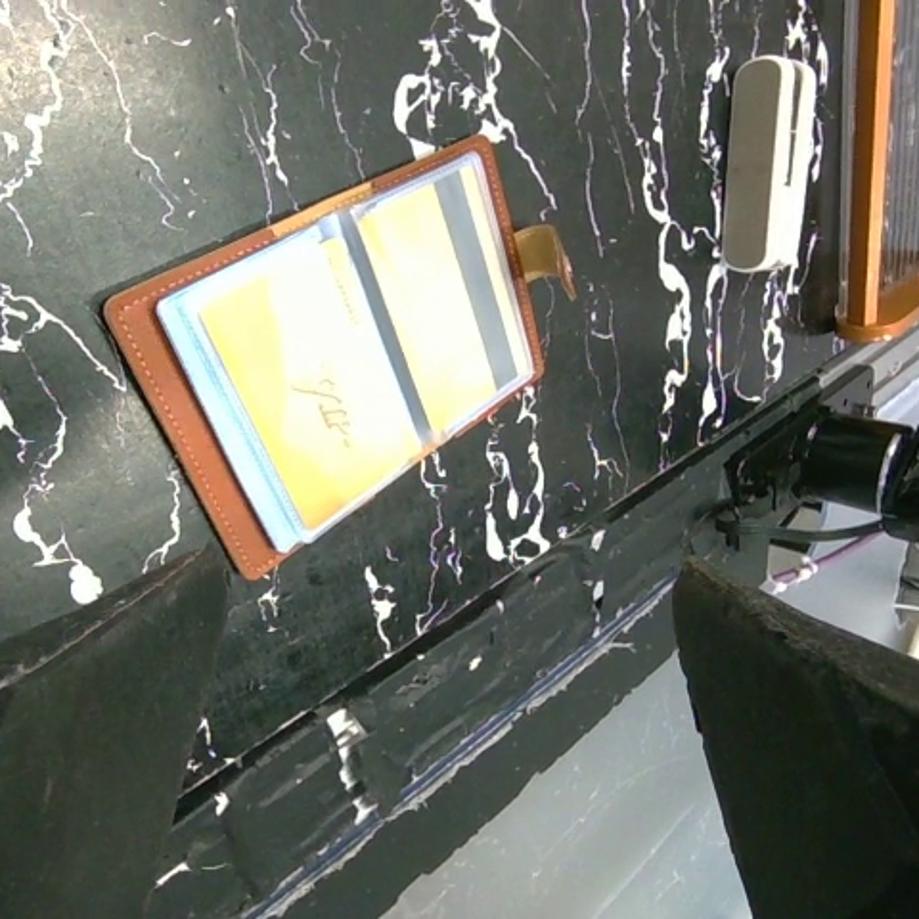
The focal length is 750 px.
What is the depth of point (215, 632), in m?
0.140
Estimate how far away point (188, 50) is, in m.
0.212
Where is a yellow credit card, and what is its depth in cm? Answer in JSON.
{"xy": [291, 334], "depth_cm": 24.1}
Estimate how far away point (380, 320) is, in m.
0.262
